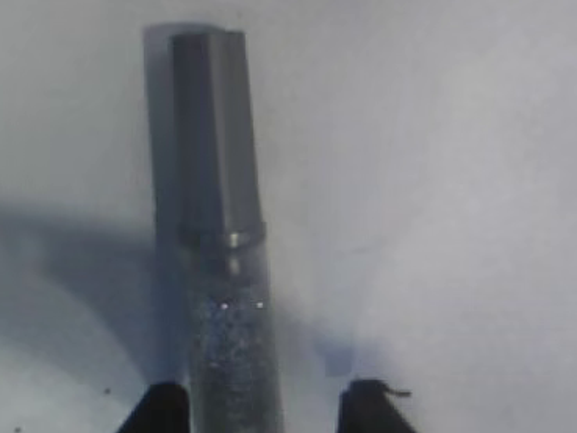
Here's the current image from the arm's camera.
Tell me the distance from the camera to point x=324, y=396. Reply in plain English. Its depth is about 135 mm.
How far away does point x=157, y=161 sit from the point where this was shot? Reply in plain English. 124 mm from the camera.
How far away from the viewer does point x=110, y=50 sit? Reply in plain English. Around 120 mm.
Work out how far point x=454, y=255 is from the camera's viewpoint. Reply in plain English. About 135 mm from the camera.
How far from the camera would you say point x=8, y=191 is? Reply in plain English. The camera is 121 mm from point x=8, y=191.
What distance separates point x=238, y=380 from the camera? Reply in plain English. 122 mm or so.
